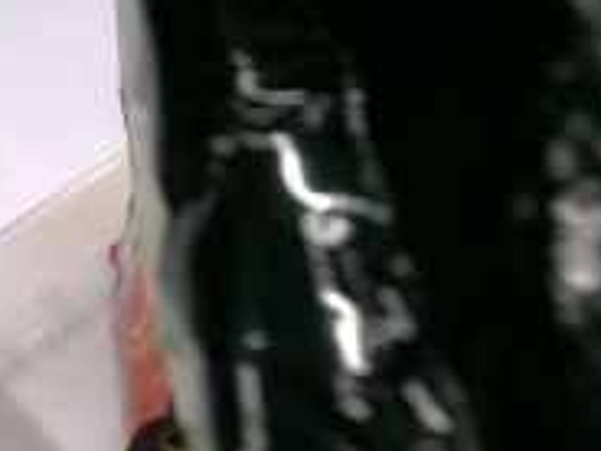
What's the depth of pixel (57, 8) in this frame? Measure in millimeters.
343
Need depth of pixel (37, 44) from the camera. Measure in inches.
12.9
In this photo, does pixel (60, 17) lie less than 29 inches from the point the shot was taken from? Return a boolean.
True
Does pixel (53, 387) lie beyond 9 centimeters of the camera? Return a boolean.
True
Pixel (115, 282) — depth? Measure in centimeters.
24.8
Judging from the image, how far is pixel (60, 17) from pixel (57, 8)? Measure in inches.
0.3
